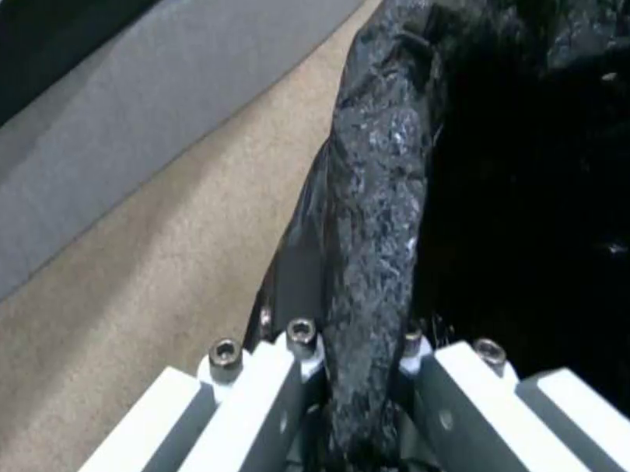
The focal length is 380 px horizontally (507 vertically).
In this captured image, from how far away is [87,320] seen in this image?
17.18 inches

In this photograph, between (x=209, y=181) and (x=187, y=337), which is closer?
(x=187, y=337)

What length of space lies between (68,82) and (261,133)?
28.2 centimetres

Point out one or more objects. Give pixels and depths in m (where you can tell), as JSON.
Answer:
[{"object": "trash bin", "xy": [379, 195]}, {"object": "floor", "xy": [154, 272], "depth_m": 0.474}]

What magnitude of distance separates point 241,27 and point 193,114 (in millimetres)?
117

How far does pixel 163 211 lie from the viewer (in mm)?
519

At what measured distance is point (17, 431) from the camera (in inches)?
14.79

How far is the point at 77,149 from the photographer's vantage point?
42.3 cm

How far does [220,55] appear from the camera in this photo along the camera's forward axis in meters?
0.535

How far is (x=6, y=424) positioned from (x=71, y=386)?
6.5 cm

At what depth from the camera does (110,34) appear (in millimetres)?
394

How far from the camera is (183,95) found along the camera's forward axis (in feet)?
1.692

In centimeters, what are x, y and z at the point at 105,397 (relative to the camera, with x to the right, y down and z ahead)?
(-22.9, 13.3, 39.9)

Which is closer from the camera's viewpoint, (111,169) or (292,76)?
(111,169)

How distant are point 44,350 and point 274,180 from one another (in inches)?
13.06

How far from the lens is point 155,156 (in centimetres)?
52.7

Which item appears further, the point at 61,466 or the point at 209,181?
the point at 209,181

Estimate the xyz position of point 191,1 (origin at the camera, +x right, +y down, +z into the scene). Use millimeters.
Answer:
(-153, -219, 462)
